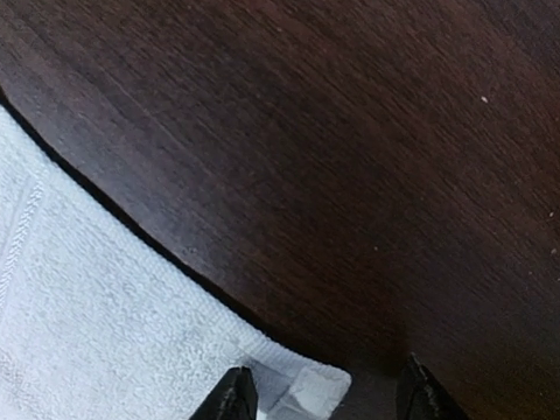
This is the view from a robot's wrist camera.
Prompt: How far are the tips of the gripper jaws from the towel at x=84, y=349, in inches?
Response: Around 2.7 in

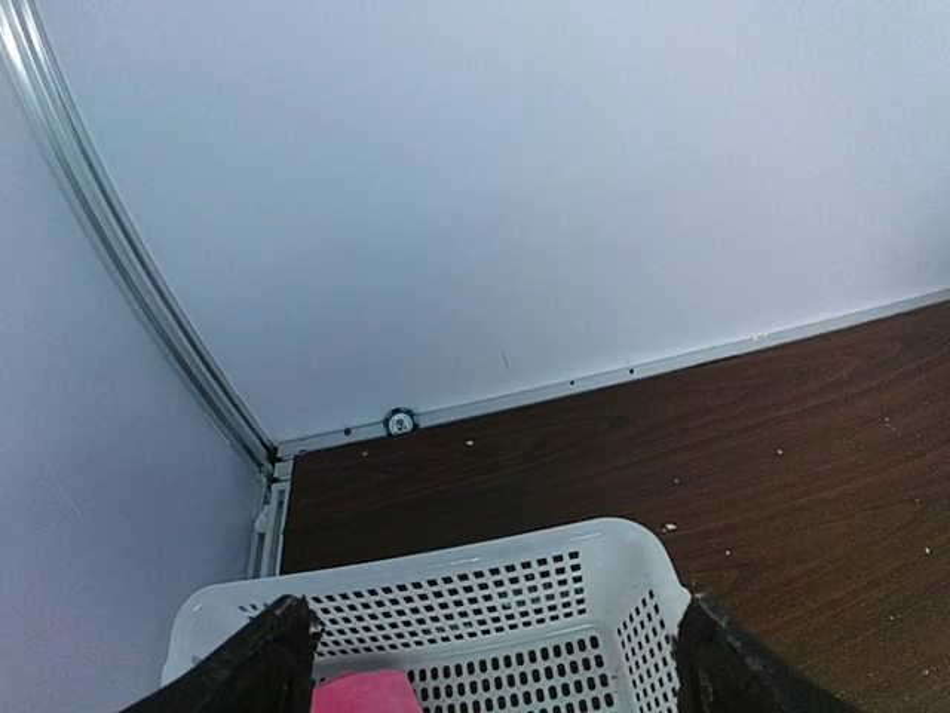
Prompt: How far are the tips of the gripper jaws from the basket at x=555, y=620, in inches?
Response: Around 11.2 in

